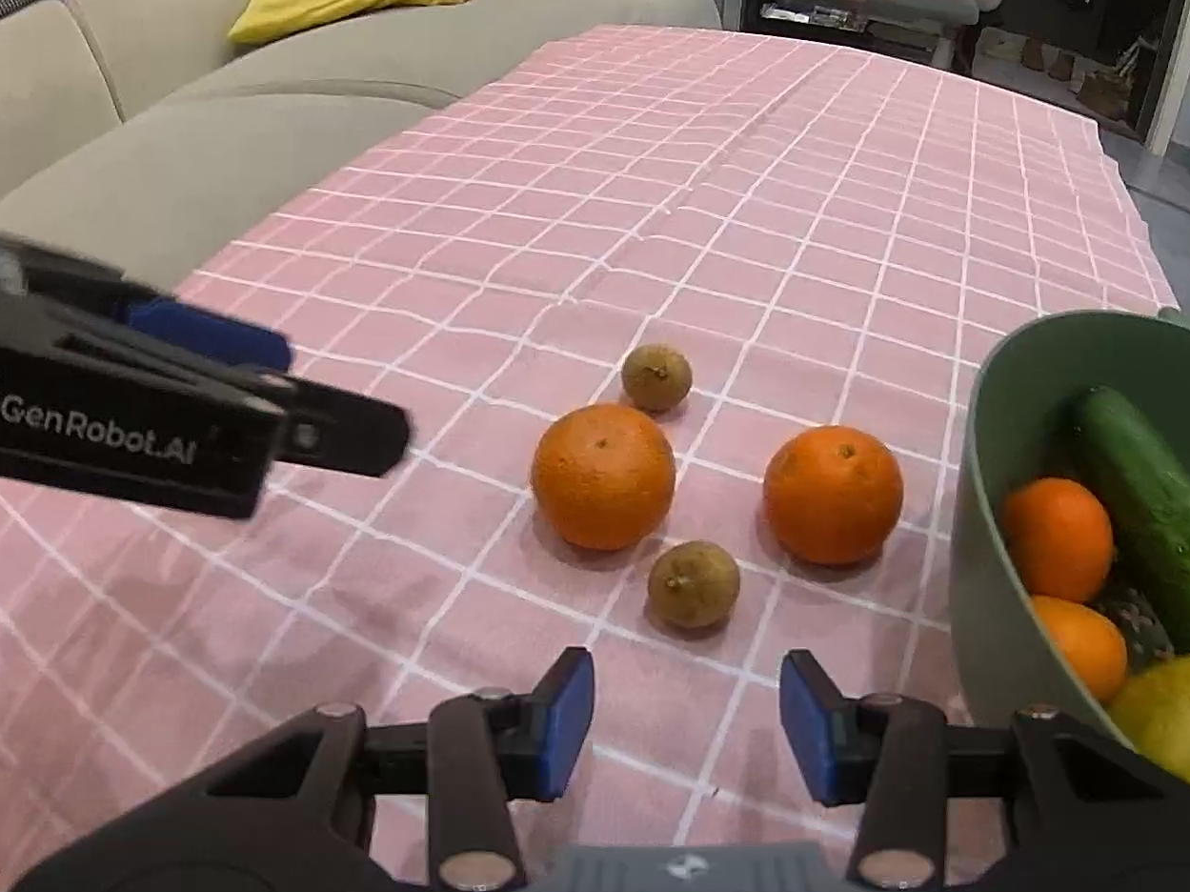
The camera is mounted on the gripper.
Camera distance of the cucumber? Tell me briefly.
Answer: The image puts the cucumber at a depth of 7.6in.
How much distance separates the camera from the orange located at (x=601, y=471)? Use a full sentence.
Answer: Measured from the camera, the orange located at (x=601, y=471) is 8.7in away.
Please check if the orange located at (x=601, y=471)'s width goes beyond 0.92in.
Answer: yes
